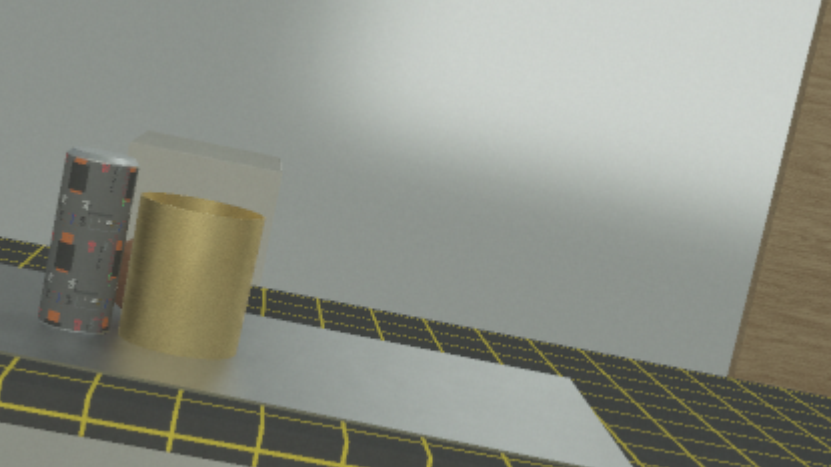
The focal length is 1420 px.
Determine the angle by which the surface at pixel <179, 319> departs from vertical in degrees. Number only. 1
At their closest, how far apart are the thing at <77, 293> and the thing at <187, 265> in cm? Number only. 0.7
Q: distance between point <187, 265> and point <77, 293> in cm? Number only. 8.2
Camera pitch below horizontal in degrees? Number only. 6
